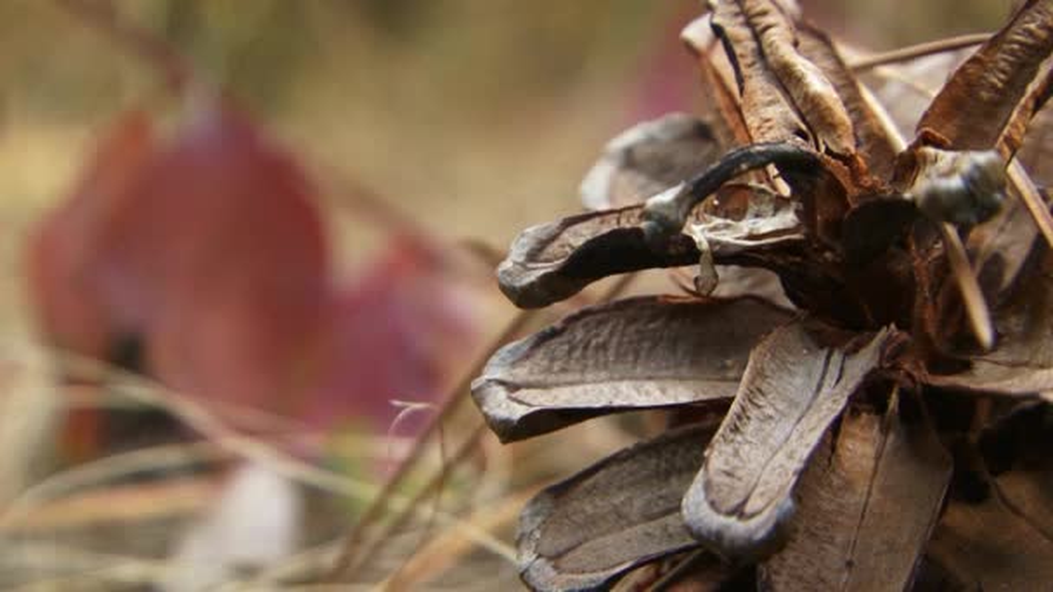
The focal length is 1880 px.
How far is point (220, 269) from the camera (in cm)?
19.8
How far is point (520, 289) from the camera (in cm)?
10.1
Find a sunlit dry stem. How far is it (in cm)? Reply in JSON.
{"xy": [419, 447], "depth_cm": 12.7}
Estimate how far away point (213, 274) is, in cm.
19.8
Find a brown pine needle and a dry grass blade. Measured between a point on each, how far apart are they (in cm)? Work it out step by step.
Brown pine needle: at (918, 51), depth ~ 11.7 cm
Dry grass blade: at (257, 445), depth ~ 17.6 cm
Difference across the image ~ 5.8 cm
Depth difference = 17.6 - 11.7 = 5.9 cm
Straight-line distance = sqrt(difference across the image**2 + depth difference**2) = sqrt(5.8**2 + 5.9**2) = 8.3 cm
